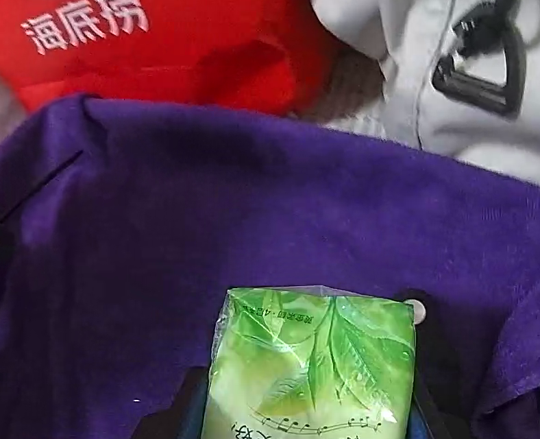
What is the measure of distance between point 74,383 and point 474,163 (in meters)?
0.197

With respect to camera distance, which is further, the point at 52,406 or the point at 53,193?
the point at 53,193

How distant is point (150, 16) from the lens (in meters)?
0.188

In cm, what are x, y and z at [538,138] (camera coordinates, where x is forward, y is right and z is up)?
(12.6, 9.3, 3.2)

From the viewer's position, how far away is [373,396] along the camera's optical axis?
93 millimetres

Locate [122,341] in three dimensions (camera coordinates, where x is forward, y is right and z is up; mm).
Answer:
(177, -68, -53)

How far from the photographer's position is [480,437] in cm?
10.7

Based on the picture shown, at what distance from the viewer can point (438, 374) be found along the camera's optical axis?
0.448ft

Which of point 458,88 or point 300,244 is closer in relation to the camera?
point 458,88

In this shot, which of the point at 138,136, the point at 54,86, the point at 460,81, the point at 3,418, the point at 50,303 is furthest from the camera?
the point at 54,86

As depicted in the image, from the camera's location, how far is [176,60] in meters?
0.209

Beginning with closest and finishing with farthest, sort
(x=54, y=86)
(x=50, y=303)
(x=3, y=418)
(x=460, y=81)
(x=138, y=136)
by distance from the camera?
1. (x=460, y=81)
2. (x=3, y=418)
3. (x=50, y=303)
4. (x=138, y=136)
5. (x=54, y=86)

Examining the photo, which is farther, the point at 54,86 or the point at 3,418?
the point at 54,86

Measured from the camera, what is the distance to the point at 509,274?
0.143 m

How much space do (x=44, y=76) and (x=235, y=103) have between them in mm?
143

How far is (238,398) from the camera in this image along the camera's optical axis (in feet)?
0.324

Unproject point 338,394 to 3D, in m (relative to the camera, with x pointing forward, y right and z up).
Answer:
(0.095, 0.016, -0.042)

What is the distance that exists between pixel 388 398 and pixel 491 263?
0.085 meters

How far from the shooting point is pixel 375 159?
0.557 ft

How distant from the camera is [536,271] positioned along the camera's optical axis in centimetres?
13.5

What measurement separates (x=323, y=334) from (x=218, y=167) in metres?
0.130

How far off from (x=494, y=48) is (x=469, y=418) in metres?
0.128
